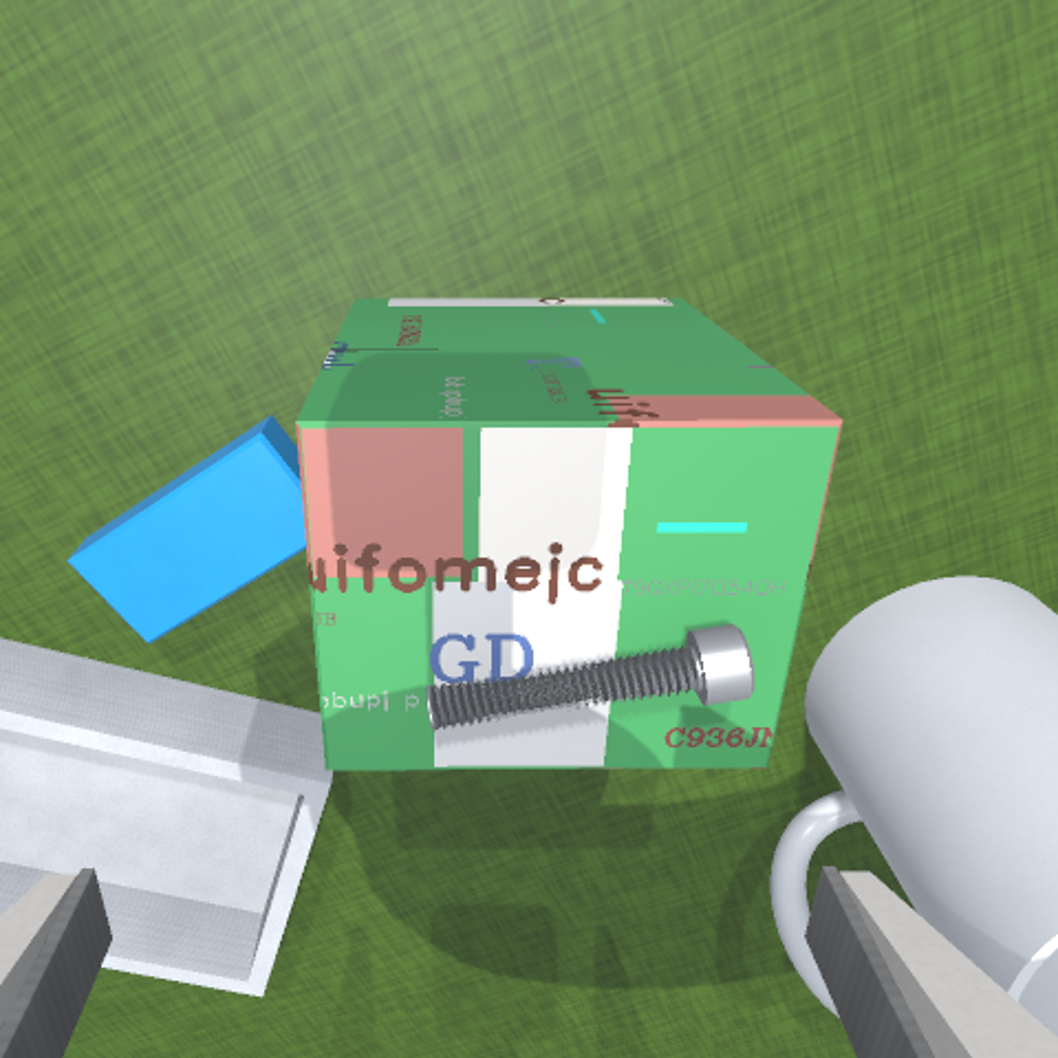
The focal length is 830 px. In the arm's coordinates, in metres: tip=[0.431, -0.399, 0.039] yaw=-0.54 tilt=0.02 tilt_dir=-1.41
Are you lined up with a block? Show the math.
Block: at (201, 534)
Spot straight below the gripper: (452, 620)
Error right in the picture ≈ -0.066 m
Error up in the picture ≈ -0.023 m, ignoring height (the point only appears above the landing spot because of the viewpoint)
Picture right, in the arm's axes = (cos(yaw), sin(yaw)) = (cos(-0.54), sin(-0.54)) = (0.858, -0.514)
Picture up, in the arm's axes = (-sin(yaw), cos(yaw)) = (0.514, 0.858)
Move = error right × picture right + error up × picture up = -0.066 × (0.858, -0.514) + (-0.023) × (0.514, 0.858) = (-0.068, 0.014) m
Target = tip + move = (0.431, -0.399) + (-0.068, 0.014) = (0.363, -0.385) m
Length of the move = √((-0.068)² + 0.014²) = 0.069 m
Lined up (within 0.02 m)? 0.069 ≥ 0.02, so no
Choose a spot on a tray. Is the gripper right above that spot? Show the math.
Tray: at (106, 810)
Spot straight below the gripper: (452, 620)
Error right in the picture ≈ -0.117 m
Error up in the picture ≈ -0.135 m
Picture right, in the arm's axes = (cos(yaw), sin(yaw)) = (cos(-0.54), sin(-0.54)) = (0.858, -0.514)
Picture up, in the arm's axes = (-sin(yaw), cos(yaw)) = (0.514, 0.858)
Move = error right × picture right + error up × picture up = -0.117 × (0.858, -0.514) + (-0.135) × (0.514, 0.858) = (-0.170, -0.056) m
Target = tip + move = (0.431, -0.399) + (-0.170, -0.056) = (0.261, -0.455) m
Length of the move = √((-0.170)² + (-0.056)²) = 0.179 m
Lined up (within 0.02 m)? 0.179 ≥ 0.02, so no
